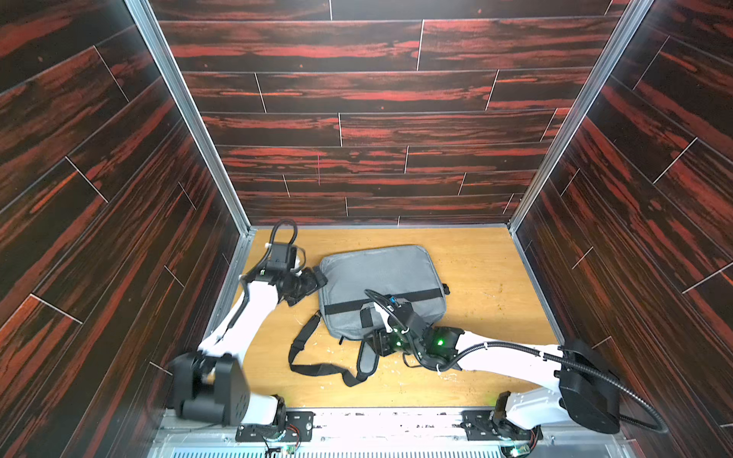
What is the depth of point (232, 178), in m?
1.058
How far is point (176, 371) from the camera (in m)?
0.416
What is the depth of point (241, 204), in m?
1.167
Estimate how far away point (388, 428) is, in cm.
76.0
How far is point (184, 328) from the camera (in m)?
0.854
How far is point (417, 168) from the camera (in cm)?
102.3
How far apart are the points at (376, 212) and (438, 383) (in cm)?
67.8
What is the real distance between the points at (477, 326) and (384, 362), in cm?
33.5
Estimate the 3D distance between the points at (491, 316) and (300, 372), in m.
0.648
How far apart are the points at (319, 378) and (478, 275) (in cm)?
68.3
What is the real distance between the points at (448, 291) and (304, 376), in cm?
55.5
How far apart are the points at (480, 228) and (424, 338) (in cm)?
78.4
